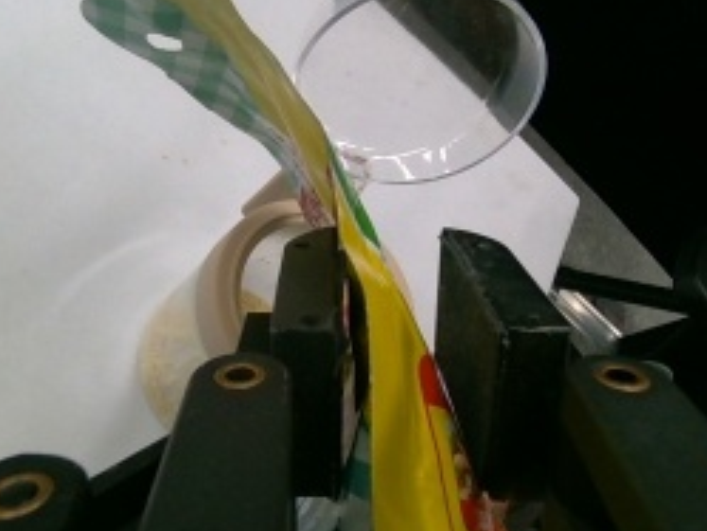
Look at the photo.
Any bag in view? (yes/no)
Answer:
yes
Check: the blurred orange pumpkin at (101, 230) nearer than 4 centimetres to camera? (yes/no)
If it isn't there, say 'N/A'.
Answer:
N/A
